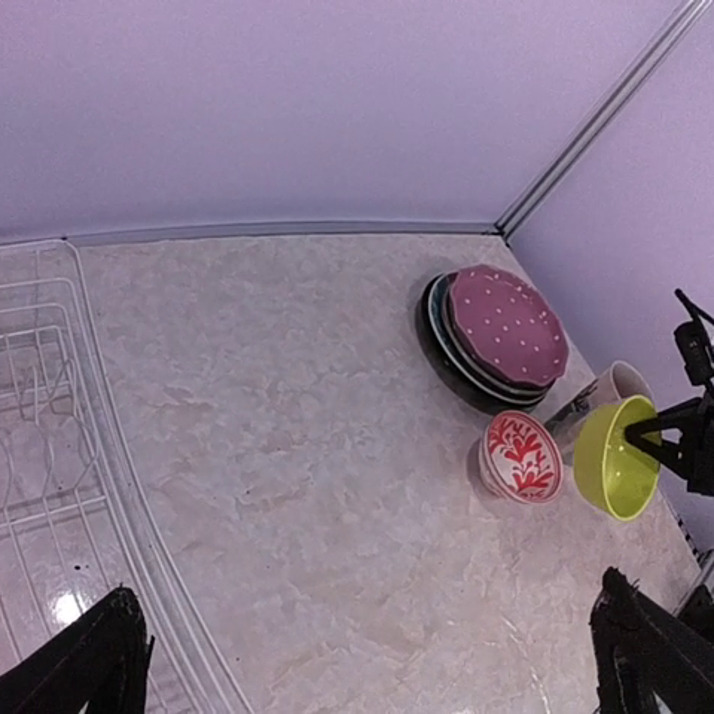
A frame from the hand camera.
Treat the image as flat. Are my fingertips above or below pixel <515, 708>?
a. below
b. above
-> b.
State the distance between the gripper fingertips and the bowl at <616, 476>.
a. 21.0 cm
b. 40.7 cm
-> b.
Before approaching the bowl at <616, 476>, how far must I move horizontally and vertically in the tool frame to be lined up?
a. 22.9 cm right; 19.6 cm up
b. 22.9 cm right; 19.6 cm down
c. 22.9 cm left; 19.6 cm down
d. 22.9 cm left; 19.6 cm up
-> b.
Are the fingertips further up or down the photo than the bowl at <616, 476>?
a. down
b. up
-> a.
